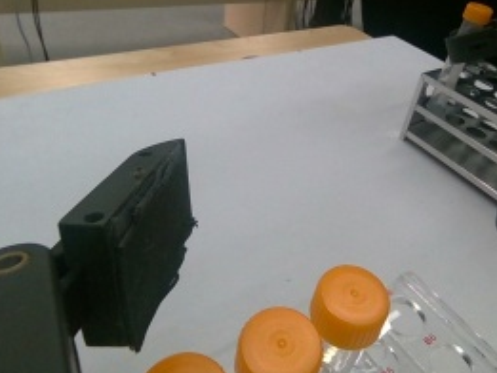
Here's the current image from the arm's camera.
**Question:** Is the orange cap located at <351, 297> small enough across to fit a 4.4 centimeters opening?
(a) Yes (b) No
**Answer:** a

